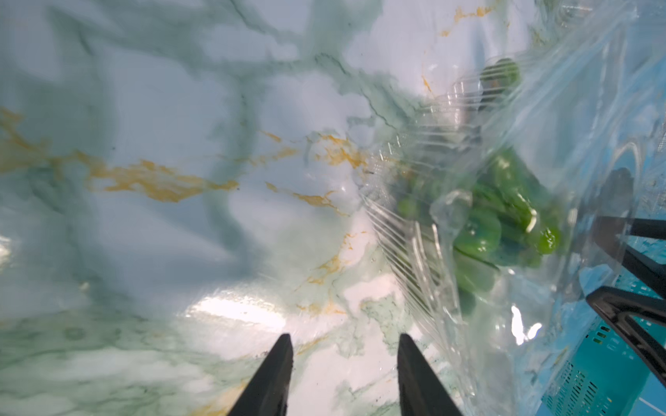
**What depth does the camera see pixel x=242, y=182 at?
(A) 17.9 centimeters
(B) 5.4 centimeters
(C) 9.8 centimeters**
(C)

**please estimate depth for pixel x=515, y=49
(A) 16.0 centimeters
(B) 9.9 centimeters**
(A)

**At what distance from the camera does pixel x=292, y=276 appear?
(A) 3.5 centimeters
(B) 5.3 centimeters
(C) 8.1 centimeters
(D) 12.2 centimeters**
(D)

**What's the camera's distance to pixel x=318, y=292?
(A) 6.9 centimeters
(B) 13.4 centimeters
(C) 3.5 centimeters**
(B)

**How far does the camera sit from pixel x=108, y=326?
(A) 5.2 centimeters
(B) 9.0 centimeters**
(B)

